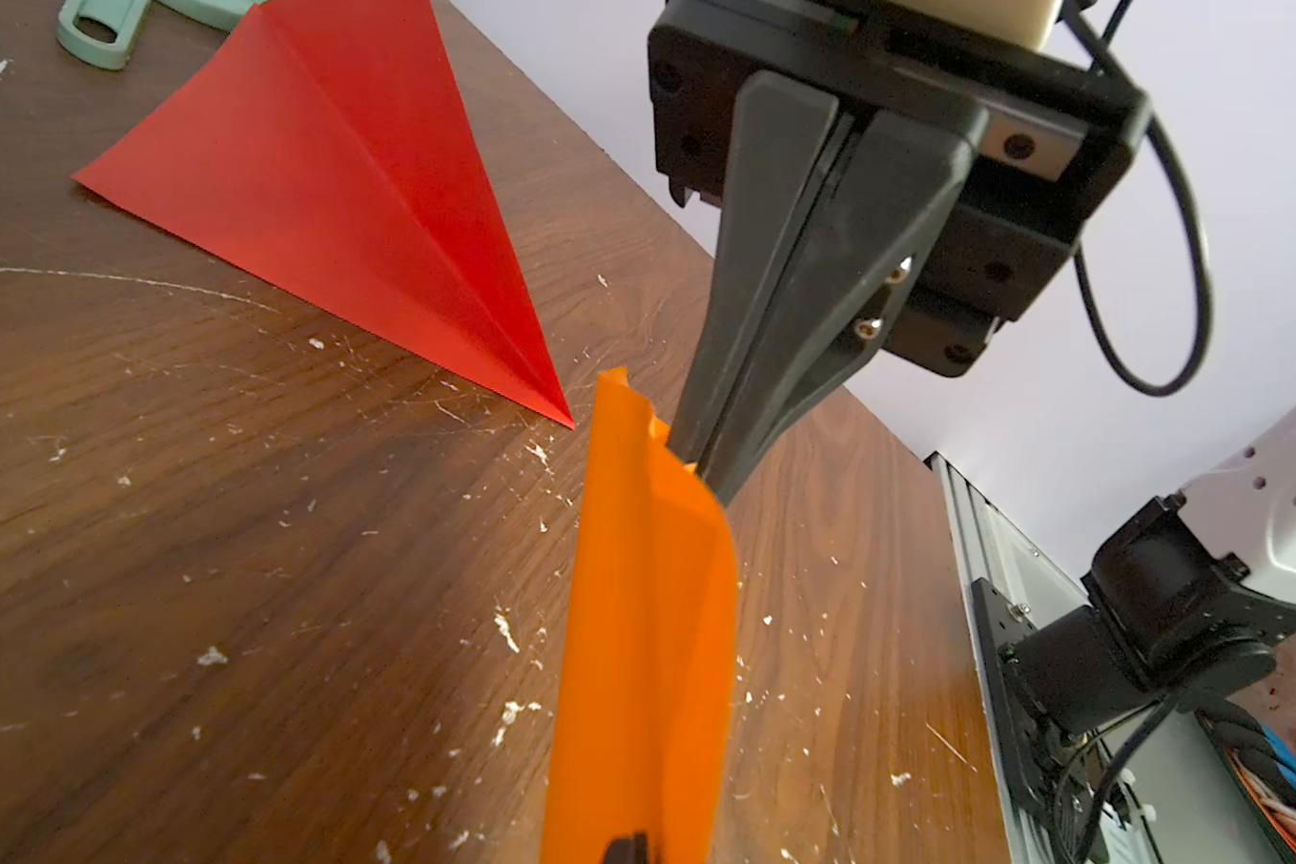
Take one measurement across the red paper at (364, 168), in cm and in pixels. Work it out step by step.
Actual size: about 22.1 cm
Edge pixels: (234, 30), (555, 370)
Size in pixels = sqrt((555 - 234)^2 + (370 - 30)^2) = 468 px
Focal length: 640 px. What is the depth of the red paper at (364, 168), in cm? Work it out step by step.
Depth = focal length * actual size / size in pixels = 640 * 22.1 / 468 = 30.2 cm
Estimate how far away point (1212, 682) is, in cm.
35.0
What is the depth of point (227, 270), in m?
0.227
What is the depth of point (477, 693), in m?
0.188
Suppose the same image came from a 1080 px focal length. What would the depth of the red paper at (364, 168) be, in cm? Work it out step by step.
Depth = focal length * actual size / size in pixels = 1080 * 22.1 / 468 = 51.0 cm
